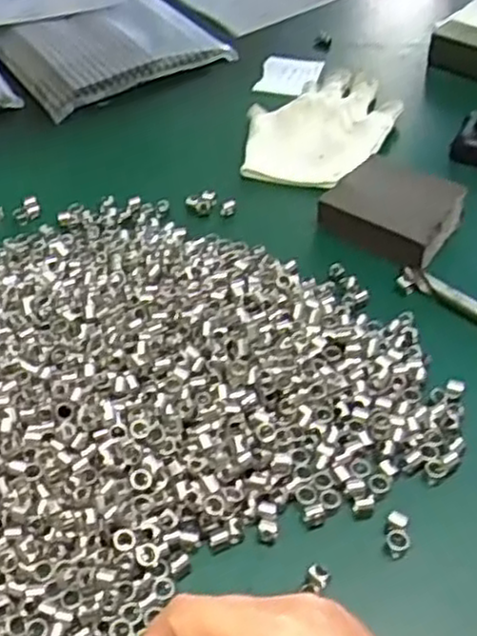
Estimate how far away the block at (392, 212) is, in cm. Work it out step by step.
Edge pixels: (322, 194), (445, 243)
Actual span ≈ 8.9 cm
Apparent span = √((445 − 322)² + (243 − 194)²) = 132 px
Focal length ≈ 740 px
Distance from the camera = focal length × actual span / apparent span = 740 × 8.9 / 132 = 49.9 cm
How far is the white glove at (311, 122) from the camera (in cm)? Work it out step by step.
Edge pixels: (247, 112), (402, 112)
Actual span ≈ 12.4 cm
Apparent span = 402 − 247 = 155 px
Distance from the camera = focal length × actual span / apparent span = 740 × 12.4 / 155 = 59.2 cm
